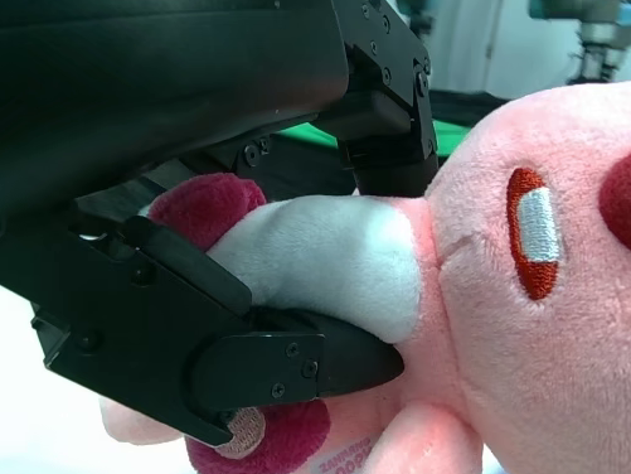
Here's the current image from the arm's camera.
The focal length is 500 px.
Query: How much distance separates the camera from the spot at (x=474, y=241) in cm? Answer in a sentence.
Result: The range from the camera to the spot at (x=474, y=241) is 9.0 cm.
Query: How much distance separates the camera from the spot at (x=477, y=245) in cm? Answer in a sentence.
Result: The range from the camera to the spot at (x=477, y=245) is 9.0 cm.
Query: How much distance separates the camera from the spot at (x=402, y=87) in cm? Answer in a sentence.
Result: The range from the camera to the spot at (x=402, y=87) is 12.7 cm.
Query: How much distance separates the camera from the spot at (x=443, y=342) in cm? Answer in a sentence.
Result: The range from the camera to the spot at (x=443, y=342) is 9.9 cm.
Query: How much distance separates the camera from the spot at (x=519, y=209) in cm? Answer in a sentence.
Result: The range from the camera to the spot at (x=519, y=209) is 8.7 cm.
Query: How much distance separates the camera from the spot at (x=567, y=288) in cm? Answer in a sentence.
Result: The range from the camera to the spot at (x=567, y=288) is 8.1 cm.
